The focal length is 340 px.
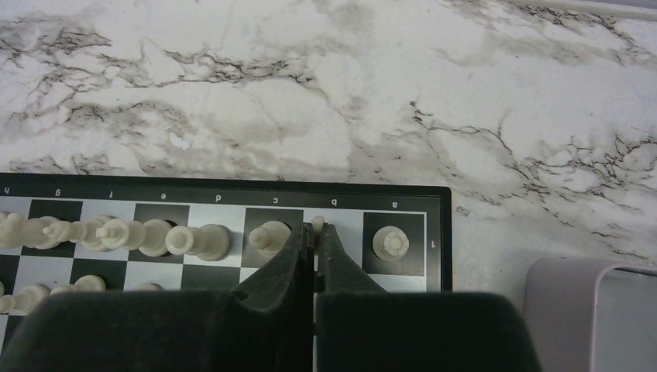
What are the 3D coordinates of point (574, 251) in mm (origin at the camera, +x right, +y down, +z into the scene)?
(135, 35, 184)

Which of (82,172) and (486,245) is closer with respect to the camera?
(486,245)

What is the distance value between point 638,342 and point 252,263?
0.205 meters

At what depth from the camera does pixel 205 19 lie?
8.83 inches

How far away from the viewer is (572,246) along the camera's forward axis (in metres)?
0.184

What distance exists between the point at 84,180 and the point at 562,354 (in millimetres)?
258

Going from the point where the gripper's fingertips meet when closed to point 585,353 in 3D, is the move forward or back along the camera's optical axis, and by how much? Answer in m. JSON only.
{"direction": "back", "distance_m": 0.018}

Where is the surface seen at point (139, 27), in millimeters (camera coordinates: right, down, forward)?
(-130, -109, 227)

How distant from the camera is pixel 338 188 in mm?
181

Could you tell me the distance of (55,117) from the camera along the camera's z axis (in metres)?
0.219

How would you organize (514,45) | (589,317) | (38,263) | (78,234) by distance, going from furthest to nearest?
(514,45) → (38,263) → (78,234) → (589,317)

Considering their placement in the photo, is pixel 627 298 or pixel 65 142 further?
pixel 65 142

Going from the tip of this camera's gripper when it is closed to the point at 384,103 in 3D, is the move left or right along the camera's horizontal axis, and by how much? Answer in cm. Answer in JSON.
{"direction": "right", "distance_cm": 3.8}

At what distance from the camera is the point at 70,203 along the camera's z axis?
7.44 inches

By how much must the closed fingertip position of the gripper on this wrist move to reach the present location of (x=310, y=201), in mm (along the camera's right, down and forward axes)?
(-5, -11, 31)

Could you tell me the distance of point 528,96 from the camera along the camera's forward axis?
20.1 centimetres

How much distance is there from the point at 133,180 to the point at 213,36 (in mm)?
107

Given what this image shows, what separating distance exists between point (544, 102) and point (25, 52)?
34.2cm

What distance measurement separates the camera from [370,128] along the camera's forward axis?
20.3cm

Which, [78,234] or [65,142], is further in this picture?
[65,142]

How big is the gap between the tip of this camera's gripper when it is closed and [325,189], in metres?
0.037

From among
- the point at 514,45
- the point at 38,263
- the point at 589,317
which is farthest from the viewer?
the point at 514,45

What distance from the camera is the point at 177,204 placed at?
0.185 metres

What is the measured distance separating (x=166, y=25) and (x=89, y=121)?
8.2 cm

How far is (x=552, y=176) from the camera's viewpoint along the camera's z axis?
7.54 inches

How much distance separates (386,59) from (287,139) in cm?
8.0

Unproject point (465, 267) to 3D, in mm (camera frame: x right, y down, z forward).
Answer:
(75, 44, 186)
